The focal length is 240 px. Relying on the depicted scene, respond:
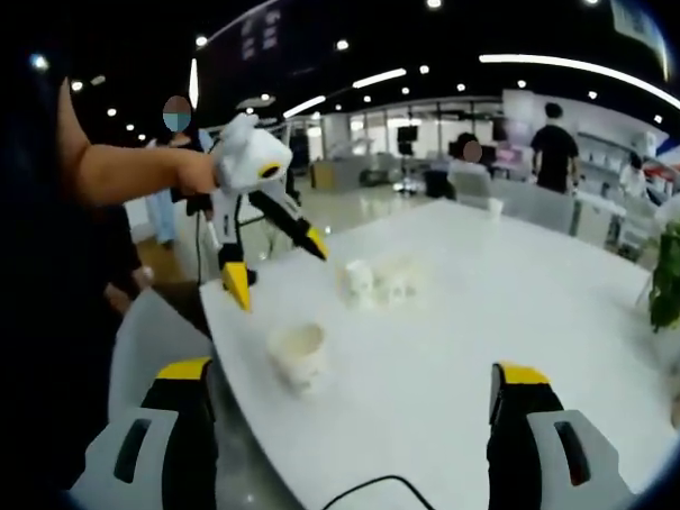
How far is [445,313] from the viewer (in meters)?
0.43

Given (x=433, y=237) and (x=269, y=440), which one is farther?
(x=433, y=237)

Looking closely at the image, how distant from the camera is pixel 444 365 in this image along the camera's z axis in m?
0.32

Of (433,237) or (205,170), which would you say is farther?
(433,237)

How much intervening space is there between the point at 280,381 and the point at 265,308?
0.672 feet

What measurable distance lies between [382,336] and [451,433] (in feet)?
0.69

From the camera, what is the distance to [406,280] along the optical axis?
1.796ft

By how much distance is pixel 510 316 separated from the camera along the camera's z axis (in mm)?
384

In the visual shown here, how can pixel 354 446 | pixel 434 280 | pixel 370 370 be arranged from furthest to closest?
1. pixel 434 280
2. pixel 370 370
3. pixel 354 446

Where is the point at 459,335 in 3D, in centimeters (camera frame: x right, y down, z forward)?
(21.2, 14.3, 36.9)

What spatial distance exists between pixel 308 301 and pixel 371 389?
0.849 feet

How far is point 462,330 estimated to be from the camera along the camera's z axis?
14.86 inches

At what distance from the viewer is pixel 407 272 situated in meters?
0.58

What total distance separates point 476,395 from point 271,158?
427mm

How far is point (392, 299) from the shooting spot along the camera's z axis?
1.607 ft

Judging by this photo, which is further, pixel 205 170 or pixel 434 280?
pixel 434 280

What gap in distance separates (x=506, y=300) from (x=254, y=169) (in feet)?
1.79

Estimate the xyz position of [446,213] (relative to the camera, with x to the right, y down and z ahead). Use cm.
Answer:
(49.3, -19.2, 101.3)

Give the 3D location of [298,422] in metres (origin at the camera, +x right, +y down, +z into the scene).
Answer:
(-0.060, 0.233, 0.268)

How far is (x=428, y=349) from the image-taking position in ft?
1.16

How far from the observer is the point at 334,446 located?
0.23 meters

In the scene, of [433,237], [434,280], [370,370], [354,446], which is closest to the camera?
[354,446]

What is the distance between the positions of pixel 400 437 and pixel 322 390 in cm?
13.8
